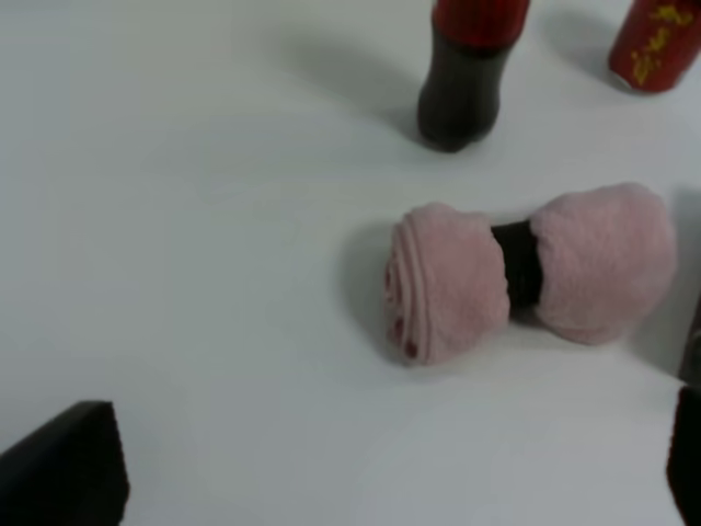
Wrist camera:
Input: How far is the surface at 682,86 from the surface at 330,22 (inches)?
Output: About 11.8 in apart.
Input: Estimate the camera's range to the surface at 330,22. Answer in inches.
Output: Maybe 22.6 in.
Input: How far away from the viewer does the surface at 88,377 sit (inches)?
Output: It's 16.5 in away.
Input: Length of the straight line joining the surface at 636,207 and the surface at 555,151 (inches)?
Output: Approximately 5.1 in.
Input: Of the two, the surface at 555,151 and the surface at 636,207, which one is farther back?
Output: The surface at 555,151 sits farther back.
